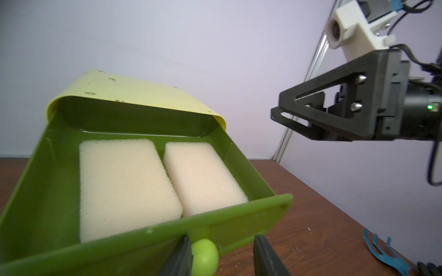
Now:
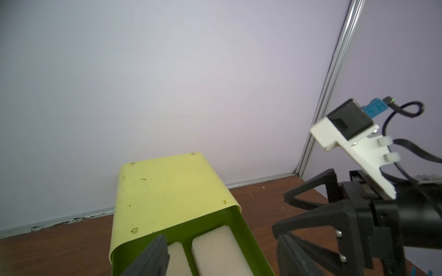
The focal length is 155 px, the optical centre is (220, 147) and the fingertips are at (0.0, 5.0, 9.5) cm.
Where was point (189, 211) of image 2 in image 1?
[163, 103]
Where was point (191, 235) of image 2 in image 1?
[163, 137]
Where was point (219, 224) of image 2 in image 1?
[200, 141]
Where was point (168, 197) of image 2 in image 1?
[140, 92]
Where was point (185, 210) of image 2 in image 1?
[159, 101]
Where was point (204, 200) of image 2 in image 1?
[185, 105]
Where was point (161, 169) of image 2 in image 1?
[136, 82]
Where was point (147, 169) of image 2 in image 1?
[119, 78]
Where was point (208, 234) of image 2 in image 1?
[186, 143]
